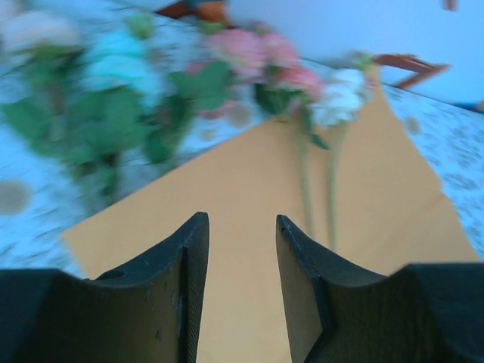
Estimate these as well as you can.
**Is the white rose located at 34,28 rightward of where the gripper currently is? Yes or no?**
No

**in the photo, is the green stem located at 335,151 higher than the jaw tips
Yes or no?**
Yes.

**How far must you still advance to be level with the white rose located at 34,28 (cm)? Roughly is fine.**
It's 27 centimeters.

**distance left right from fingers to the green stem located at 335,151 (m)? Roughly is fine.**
Looks like 0.15 meters right.

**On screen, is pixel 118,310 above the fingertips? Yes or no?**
No.

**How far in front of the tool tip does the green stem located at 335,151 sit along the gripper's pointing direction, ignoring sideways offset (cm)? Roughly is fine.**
Approximately 27 centimeters.

